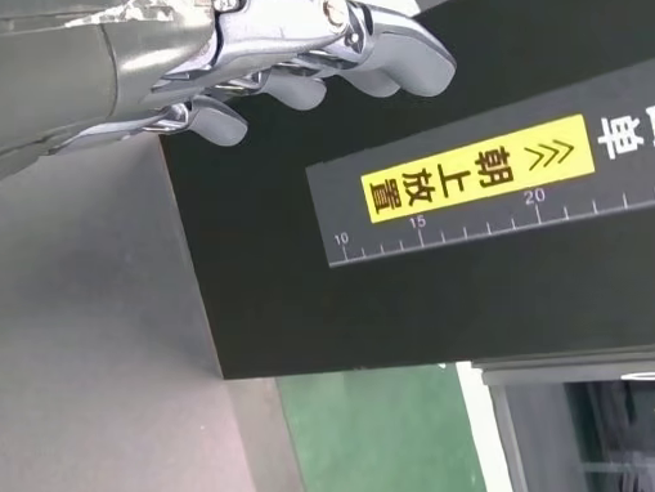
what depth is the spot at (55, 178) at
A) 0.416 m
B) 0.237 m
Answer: B
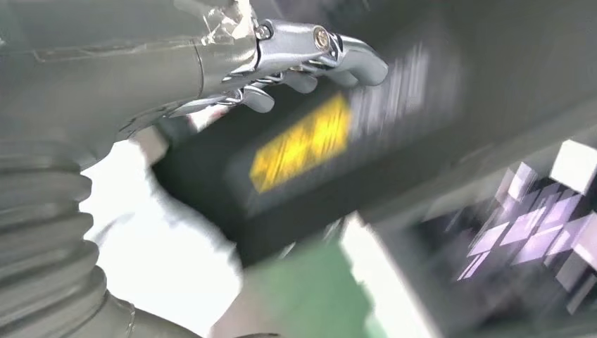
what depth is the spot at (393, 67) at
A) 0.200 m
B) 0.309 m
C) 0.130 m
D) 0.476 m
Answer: A
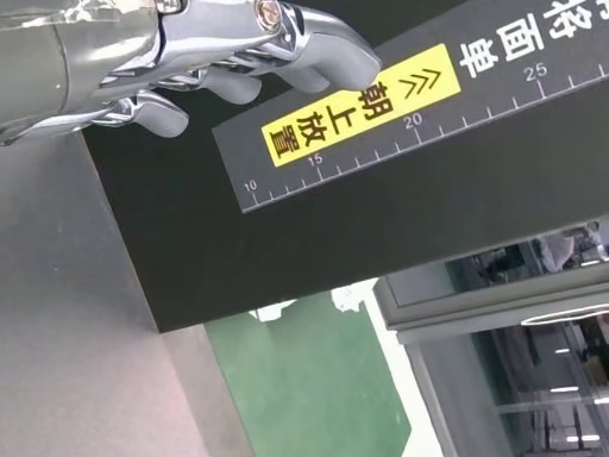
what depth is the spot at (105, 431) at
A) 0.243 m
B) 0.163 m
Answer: A
